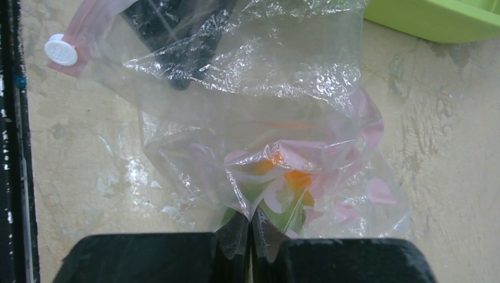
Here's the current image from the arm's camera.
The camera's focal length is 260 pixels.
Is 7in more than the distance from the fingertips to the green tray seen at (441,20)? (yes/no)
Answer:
No
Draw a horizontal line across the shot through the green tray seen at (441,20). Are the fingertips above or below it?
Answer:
Below
